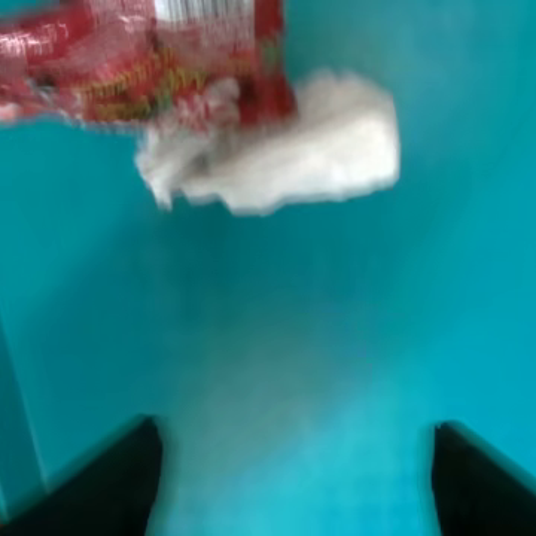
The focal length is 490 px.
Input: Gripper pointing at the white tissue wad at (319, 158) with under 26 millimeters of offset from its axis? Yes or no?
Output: No
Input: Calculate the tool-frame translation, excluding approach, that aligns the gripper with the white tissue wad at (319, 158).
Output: 6 millimeters to the right / 39 millimeters up
